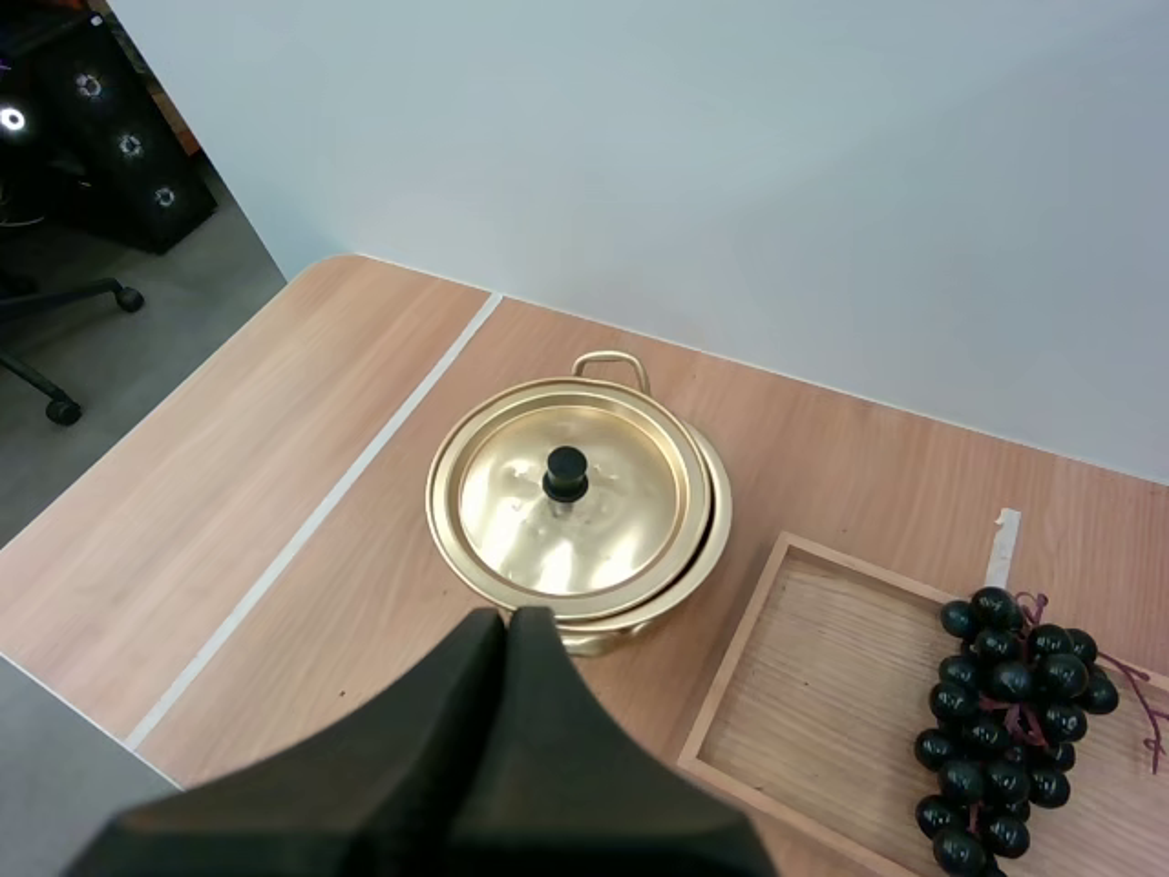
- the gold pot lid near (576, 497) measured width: 7 inches
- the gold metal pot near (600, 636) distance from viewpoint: 15 inches
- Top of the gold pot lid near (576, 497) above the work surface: 4 inches
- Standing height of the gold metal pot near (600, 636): 3 inches
